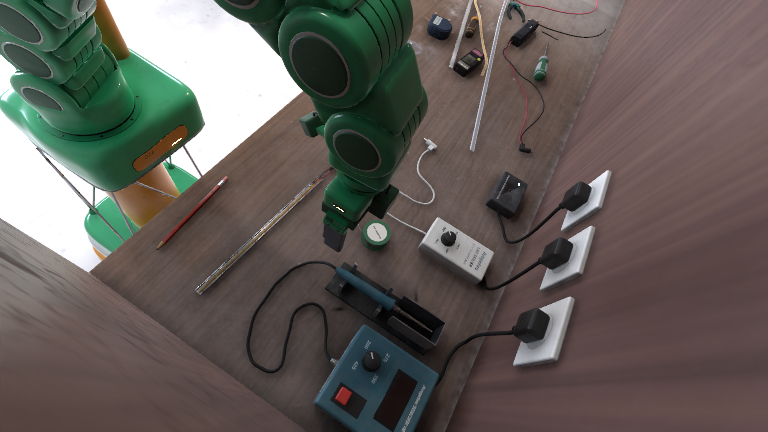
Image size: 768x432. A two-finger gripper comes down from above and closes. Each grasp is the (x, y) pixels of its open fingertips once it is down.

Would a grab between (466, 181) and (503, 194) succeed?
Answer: No

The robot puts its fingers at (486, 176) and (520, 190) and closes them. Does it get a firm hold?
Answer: No

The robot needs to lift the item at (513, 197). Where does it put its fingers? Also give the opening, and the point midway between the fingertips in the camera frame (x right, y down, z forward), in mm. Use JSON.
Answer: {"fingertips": [[481, 201], [516, 215]], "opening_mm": 83, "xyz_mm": [250, -16, 762]}

